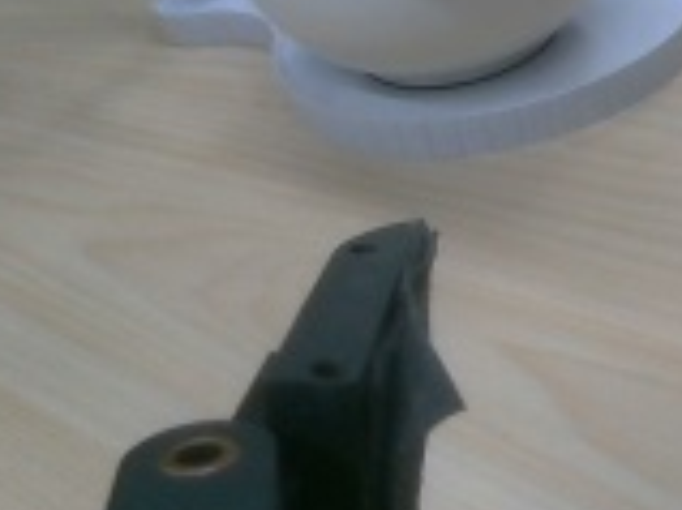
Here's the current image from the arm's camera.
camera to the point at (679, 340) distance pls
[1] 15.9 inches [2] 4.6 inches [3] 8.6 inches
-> [3] 8.6 inches
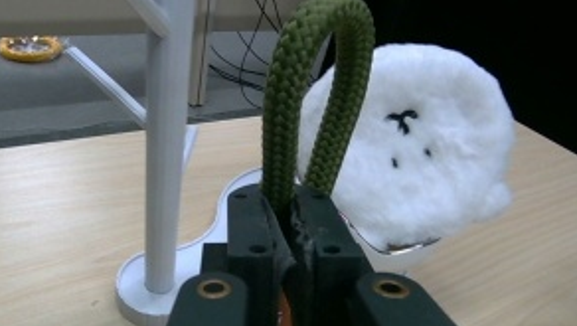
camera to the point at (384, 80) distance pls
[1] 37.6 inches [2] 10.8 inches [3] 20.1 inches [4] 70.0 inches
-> [2] 10.8 inches
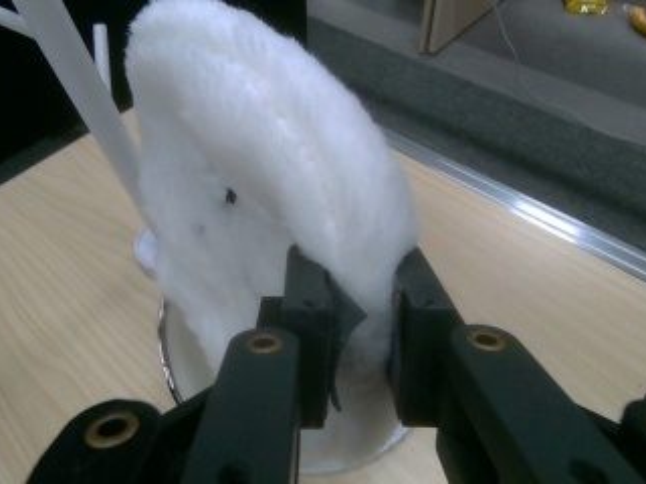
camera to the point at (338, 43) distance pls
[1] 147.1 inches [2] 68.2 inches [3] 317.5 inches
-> [2] 68.2 inches
